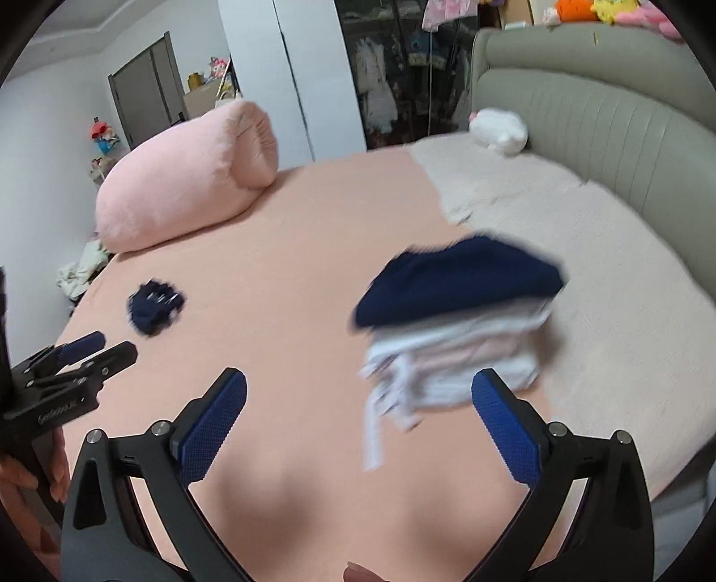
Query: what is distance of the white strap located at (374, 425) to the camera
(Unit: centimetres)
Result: 32.4
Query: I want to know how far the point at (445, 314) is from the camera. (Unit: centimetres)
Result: 26.2
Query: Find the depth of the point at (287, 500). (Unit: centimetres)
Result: 26.4
